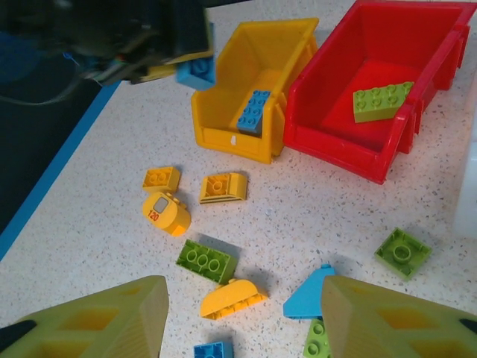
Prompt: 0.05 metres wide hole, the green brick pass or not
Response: yes

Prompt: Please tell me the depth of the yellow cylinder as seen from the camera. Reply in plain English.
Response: The yellow cylinder sits about 0.362 metres away.

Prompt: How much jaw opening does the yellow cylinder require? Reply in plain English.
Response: Probably around 0.042 metres.

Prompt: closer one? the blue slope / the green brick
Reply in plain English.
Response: The blue slope is nearer the lens.

